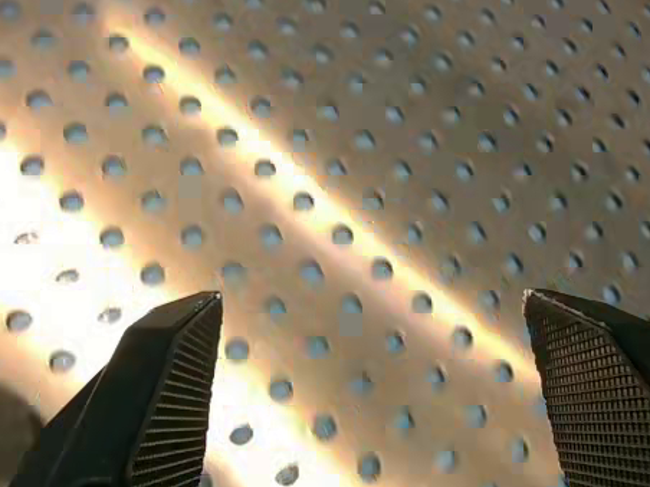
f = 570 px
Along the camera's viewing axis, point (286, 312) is 18.2 centimetres out.
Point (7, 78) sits 18.3 centimetres from the camera.
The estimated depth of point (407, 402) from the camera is 18.1 centimetres.
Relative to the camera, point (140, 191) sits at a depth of 18.3 centimetres.
